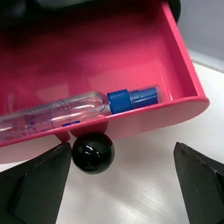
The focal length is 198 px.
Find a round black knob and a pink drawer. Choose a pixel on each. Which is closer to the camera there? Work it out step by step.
Round black knob: at (93, 152), depth ~ 12.8 cm
Pink drawer: at (88, 55), depth ~ 20.1 cm
Depths: 12.8 < 20.1
Closer: round black knob
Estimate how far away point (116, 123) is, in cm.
13.3
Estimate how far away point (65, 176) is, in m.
0.137
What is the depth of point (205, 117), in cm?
28.9
